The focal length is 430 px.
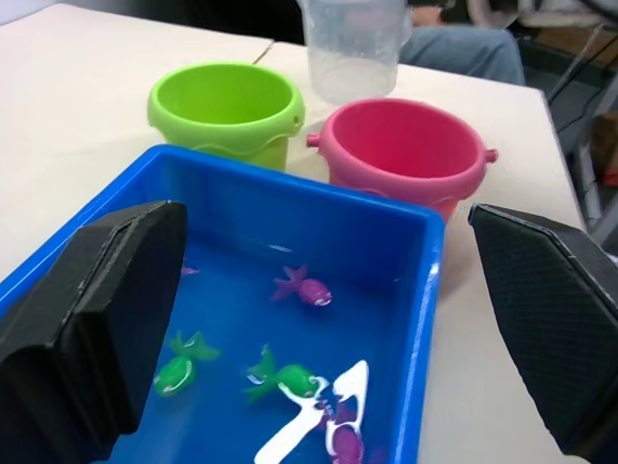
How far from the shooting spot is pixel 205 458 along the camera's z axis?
21.2 cm

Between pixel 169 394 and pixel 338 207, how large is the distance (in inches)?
5.78

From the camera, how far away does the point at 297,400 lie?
235 millimetres

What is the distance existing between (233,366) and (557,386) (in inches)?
7.95

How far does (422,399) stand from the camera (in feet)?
0.584

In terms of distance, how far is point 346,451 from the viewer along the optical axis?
0.213 metres

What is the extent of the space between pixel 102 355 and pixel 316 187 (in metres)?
0.223

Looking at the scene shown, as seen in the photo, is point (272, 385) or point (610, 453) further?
point (272, 385)

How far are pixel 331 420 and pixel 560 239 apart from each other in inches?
7.34

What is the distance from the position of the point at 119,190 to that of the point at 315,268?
0.136 meters

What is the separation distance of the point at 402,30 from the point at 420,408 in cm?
31.1

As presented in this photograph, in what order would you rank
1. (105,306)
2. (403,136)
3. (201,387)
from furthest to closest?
(403,136) → (201,387) → (105,306)

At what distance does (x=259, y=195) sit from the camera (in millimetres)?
292

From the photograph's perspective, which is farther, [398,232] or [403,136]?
[403,136]

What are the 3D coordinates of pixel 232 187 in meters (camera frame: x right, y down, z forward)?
(-0.053, -0.031, 0.295)

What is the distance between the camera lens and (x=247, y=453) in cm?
21.5

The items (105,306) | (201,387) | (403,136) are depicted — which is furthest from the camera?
(403,136)

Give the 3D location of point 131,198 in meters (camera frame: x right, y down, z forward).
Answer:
(-0.110, -0.021, 0.265)

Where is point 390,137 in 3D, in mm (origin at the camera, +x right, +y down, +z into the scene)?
(68, -80, 358)

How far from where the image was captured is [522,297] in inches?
3.17

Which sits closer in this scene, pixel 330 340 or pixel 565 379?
pixel 565 379

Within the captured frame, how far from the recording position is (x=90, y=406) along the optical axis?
0.063 metres

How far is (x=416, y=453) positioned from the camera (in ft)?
0.531
